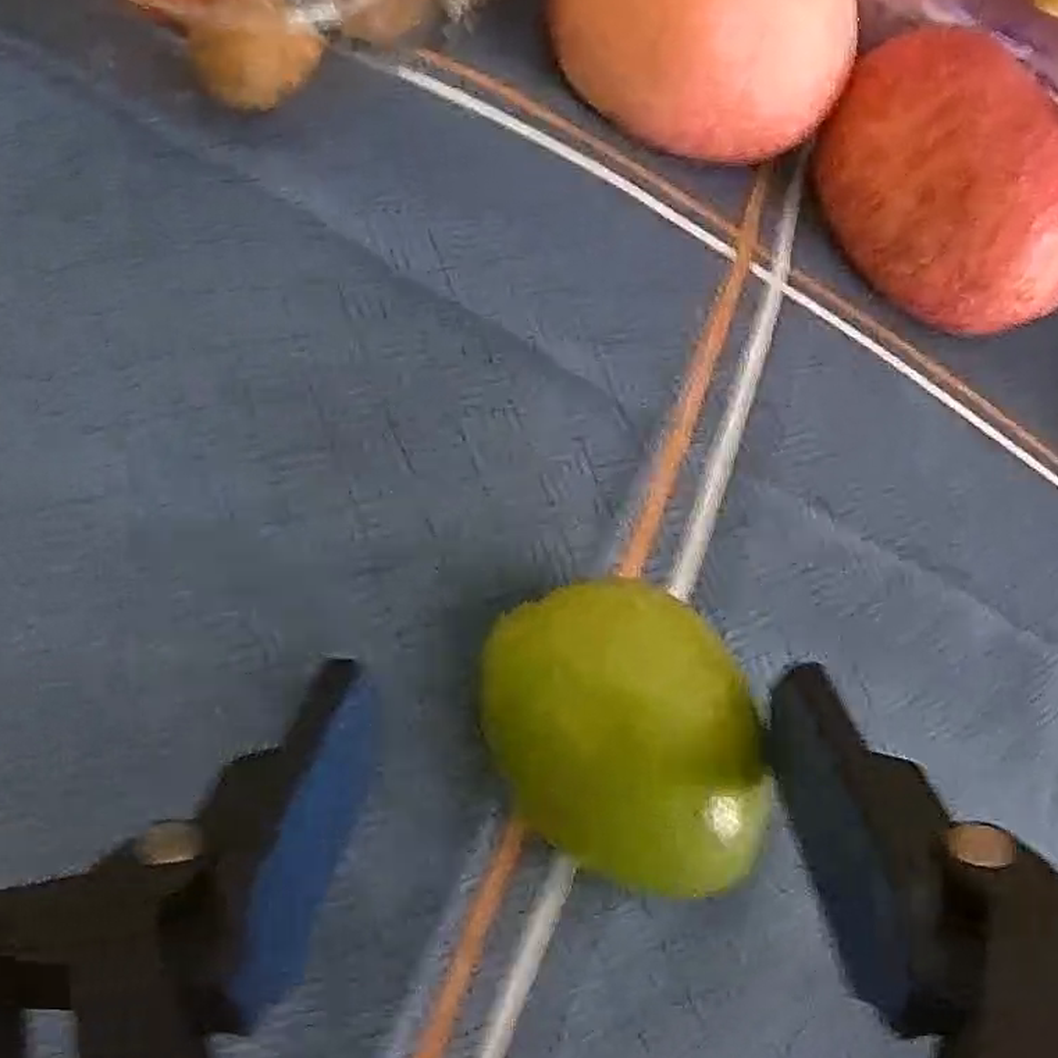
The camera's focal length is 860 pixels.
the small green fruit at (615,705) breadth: 3.6 cm.
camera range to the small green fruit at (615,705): 10.9 cm.
